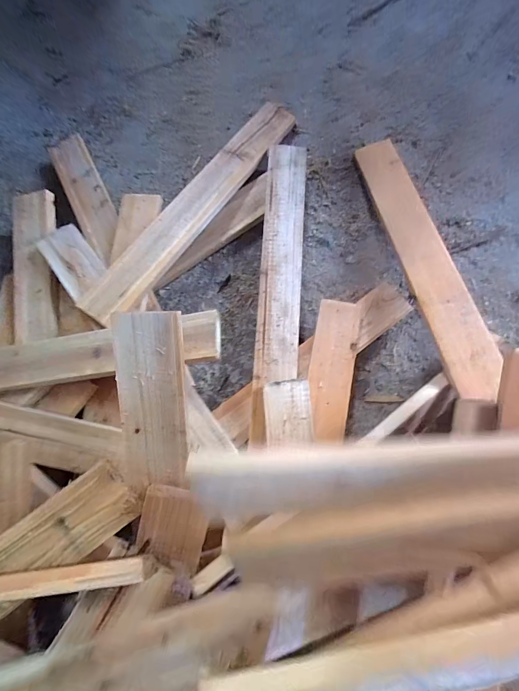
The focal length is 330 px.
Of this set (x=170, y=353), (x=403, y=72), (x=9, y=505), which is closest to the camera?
(x=170, y=353)

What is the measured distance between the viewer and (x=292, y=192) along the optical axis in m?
0.529

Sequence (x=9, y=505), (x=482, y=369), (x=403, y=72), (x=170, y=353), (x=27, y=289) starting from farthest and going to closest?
(x=403, y=72)
(x=27, y=289)
(x=482, y=369)
(x=9, y=505)
(x=170, y=353)

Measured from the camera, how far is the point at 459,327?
1.389ft

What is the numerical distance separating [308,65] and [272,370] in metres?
0.581

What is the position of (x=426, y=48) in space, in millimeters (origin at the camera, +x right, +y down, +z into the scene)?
(301, -537, 596)

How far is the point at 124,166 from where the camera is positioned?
59.0cm

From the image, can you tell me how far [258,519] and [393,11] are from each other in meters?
0.856

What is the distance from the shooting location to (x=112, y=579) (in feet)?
0.828

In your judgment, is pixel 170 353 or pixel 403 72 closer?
pixel 170 353

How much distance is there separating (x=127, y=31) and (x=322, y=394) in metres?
0.753

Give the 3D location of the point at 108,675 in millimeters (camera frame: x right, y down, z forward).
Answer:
(-114, 250, 249)

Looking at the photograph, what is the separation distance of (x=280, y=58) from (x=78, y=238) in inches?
19.95

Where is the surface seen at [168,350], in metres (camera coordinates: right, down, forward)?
(-0.084, 0.004, 0.304)

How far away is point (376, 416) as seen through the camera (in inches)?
19.65

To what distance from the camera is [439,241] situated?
48.1 cm

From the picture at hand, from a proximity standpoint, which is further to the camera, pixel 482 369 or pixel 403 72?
pixel 403 72

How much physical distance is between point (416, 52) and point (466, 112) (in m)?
0.145

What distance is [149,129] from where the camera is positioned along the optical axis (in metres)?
0.595

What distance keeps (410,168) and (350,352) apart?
355mm

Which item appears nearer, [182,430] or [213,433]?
[182,430]

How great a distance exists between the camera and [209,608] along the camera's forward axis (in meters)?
0.282

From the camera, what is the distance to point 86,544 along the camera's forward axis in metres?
0.302
